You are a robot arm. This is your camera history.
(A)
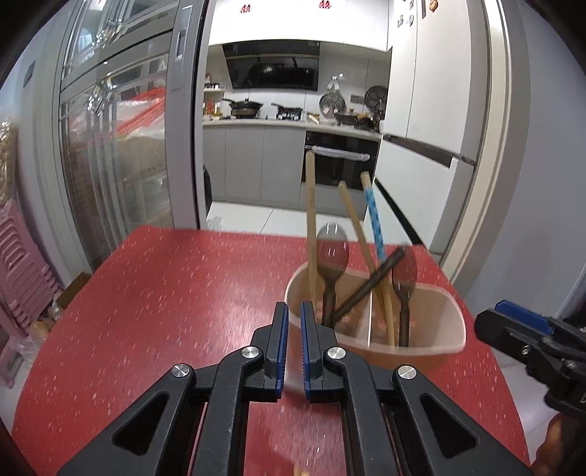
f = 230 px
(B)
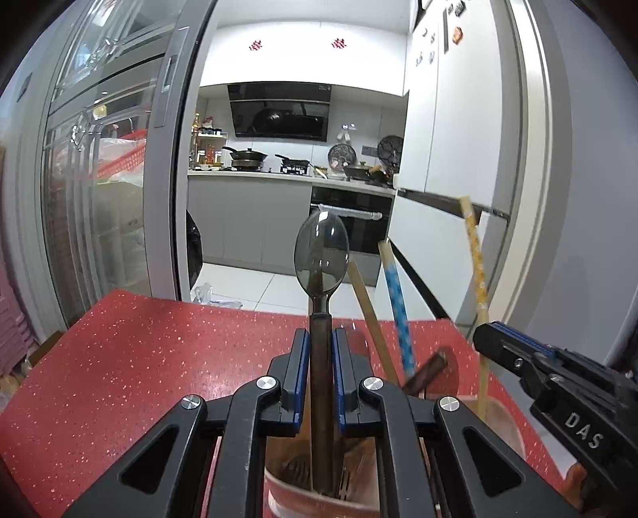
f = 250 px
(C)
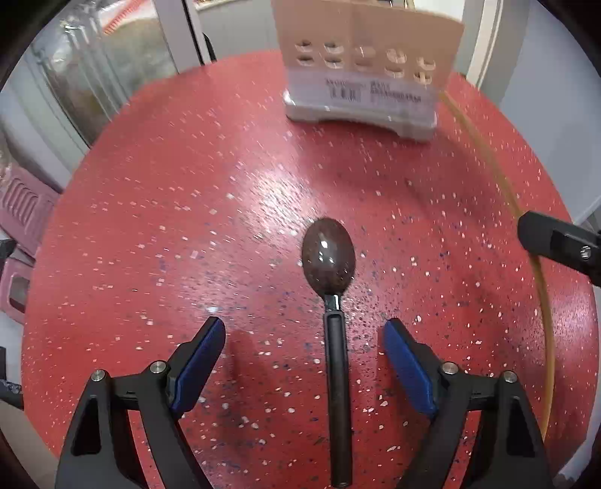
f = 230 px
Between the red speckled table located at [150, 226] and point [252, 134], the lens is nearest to the red speckled table located at [150, 226].
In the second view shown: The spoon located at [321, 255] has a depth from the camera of 129 millimeters.
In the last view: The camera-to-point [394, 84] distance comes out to 135 millimeters.
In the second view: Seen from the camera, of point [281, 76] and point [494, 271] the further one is point [281, 76].
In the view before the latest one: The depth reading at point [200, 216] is 1786 millimeters.
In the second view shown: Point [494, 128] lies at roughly 366 millimeters from the camera.
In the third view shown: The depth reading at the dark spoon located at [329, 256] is 123 millimeters.
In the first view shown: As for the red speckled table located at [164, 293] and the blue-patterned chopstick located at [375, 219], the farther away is the red speckled table.
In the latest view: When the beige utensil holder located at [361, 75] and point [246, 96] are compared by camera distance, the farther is point [246, 96].
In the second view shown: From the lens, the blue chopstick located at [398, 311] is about 137 millimeters away.
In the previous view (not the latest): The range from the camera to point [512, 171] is 369 millimeters.
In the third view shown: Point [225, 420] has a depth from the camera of 99 millimeters.
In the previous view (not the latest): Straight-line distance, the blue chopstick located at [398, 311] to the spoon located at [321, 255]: 56 millimeters.
